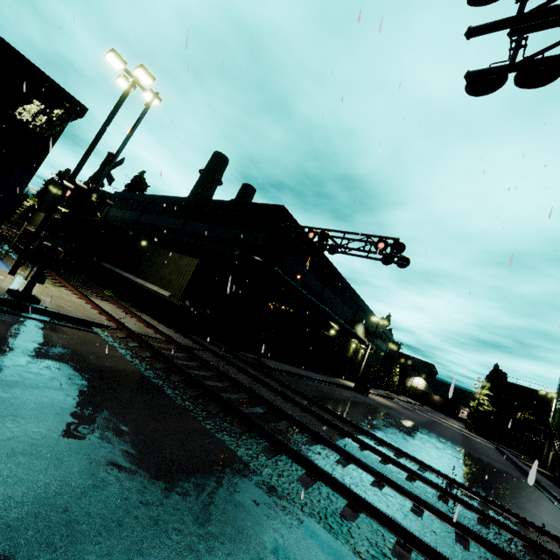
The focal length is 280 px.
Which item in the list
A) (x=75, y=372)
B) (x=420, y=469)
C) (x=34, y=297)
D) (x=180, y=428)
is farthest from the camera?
(x=420, y=469)

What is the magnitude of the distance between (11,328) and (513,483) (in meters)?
24.1

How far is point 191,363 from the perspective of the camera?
9.76 m

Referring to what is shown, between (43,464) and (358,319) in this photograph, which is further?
(358,319)

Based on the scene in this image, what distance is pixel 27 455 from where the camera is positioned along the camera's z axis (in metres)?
3.10

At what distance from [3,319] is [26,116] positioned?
17870 millimetres

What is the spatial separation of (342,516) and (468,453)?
74.1ft

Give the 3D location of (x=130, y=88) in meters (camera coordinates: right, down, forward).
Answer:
(-6.64, -8.50, 12.45)

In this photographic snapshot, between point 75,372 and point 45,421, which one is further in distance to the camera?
point 75,372

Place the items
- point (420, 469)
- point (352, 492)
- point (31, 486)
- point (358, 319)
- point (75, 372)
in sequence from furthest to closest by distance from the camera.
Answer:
point (358, 319) > point (420, 469) > point (75, 372) > point (352, 492) > point (31, 486)

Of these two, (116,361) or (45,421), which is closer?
(45,421)

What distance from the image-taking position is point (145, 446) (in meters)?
4.21

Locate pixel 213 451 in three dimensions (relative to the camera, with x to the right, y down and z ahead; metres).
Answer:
(-1.17, 3.03, 4.96)

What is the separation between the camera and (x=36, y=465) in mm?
3016

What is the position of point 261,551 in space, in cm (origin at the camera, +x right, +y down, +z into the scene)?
(-21, 310, 320)

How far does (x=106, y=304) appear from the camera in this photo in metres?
13.7

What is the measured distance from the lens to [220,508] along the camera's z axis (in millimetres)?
3594

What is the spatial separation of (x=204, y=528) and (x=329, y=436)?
6533 mm

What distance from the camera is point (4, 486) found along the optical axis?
2629 millimetres

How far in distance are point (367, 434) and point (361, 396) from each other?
19.3 m

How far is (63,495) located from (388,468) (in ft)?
26.7

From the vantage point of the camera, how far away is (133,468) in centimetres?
363

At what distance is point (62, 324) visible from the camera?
27.0ft
